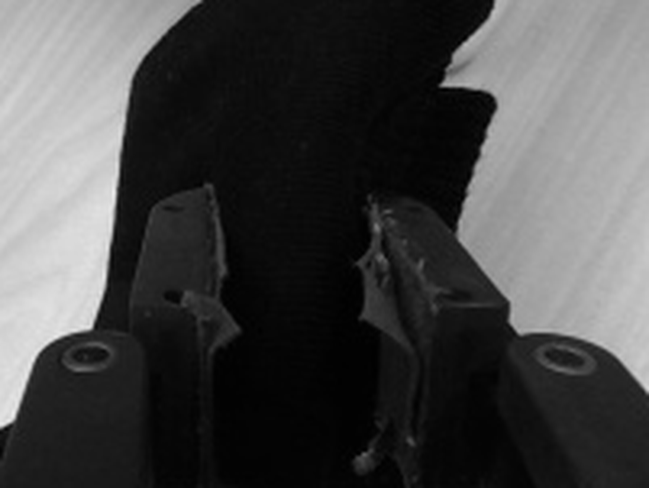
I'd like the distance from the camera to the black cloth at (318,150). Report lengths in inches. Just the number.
3.9

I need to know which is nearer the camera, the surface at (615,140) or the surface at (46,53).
surface at (615,140)

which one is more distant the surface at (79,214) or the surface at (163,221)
surface at (79,214)

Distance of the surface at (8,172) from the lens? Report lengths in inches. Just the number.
9.0

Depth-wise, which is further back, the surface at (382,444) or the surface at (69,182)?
surface at (69,182)

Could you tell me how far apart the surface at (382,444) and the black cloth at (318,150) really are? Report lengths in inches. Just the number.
1.6

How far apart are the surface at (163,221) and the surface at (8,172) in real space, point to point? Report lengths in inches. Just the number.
6.3

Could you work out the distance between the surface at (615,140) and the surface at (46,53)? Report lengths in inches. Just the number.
7.5

